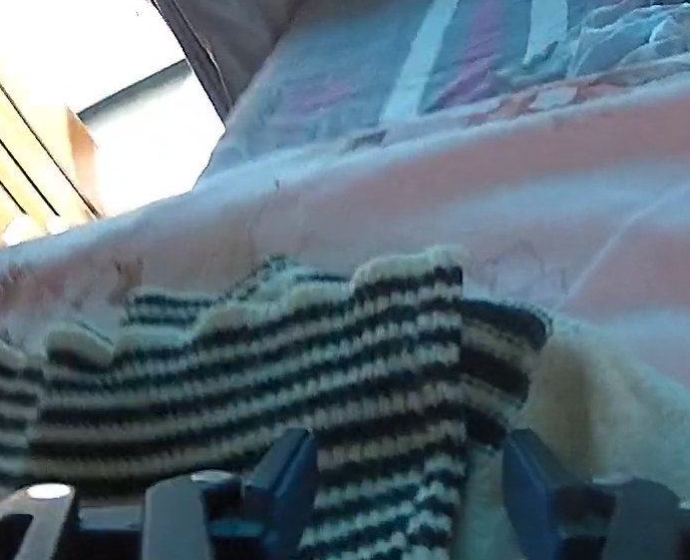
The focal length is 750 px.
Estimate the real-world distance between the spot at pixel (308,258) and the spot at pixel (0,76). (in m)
2.48 meters
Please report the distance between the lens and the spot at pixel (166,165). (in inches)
96 inches
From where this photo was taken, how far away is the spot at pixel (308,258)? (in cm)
29 centimeters
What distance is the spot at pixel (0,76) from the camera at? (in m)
2.35 meters
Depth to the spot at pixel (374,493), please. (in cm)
19 centimeters
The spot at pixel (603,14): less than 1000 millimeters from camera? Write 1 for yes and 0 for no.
1
